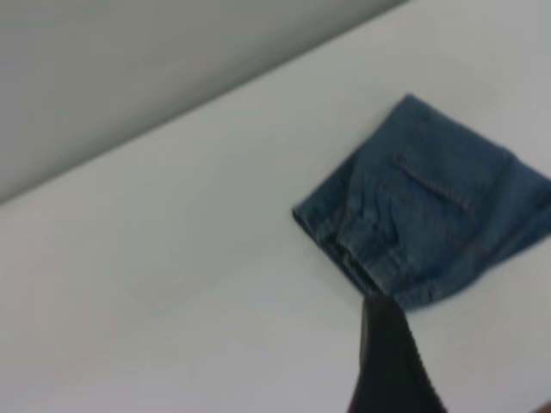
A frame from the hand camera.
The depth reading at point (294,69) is 0.680 metres.
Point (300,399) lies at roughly 0.517 metres from the camera.
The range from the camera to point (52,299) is 0.608 metres.
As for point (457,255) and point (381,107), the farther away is point (381,107).
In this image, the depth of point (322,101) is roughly 0.653 metres.
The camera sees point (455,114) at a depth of 0.611 metres.
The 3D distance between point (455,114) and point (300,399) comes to 0.359 metres.
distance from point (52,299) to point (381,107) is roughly 0.444 metres
